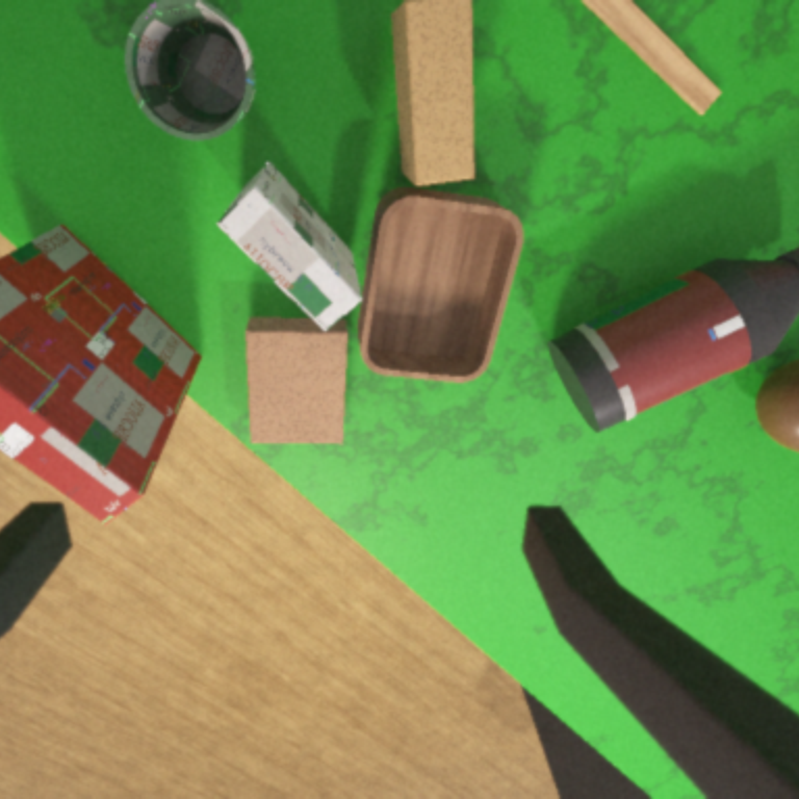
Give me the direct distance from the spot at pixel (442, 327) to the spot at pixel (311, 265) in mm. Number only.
119
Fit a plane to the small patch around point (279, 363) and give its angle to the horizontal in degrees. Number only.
0
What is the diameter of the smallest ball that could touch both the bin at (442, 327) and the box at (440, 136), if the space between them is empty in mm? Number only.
7
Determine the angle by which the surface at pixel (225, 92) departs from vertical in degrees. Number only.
89
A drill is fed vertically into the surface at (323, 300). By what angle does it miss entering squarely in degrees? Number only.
0
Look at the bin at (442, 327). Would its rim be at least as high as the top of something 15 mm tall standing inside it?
Yes
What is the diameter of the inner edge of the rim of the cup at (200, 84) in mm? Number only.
41
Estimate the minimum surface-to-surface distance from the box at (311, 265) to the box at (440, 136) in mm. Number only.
46
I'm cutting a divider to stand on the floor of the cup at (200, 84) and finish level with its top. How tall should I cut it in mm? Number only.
51
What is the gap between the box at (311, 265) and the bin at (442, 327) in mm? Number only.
9
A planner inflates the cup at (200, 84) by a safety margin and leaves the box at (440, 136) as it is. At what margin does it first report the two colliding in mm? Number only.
60
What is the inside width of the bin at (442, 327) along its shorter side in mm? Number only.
64
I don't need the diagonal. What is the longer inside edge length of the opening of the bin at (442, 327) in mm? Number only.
86
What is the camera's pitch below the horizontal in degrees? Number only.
61
